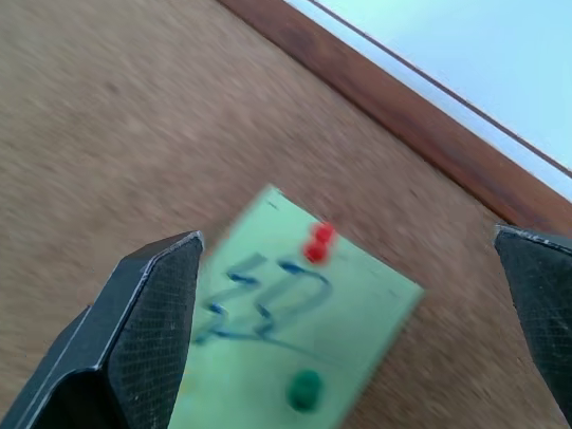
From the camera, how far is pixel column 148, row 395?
Approx. 69 millimeters
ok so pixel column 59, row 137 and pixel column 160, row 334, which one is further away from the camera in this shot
Pixel column 59, row 137
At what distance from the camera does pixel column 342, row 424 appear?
Approx. 103 millimeters
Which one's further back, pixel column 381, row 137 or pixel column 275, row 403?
Pixel column 381, row 137
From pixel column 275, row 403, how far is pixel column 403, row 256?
Approx. 55 millimeters
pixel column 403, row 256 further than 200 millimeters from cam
No
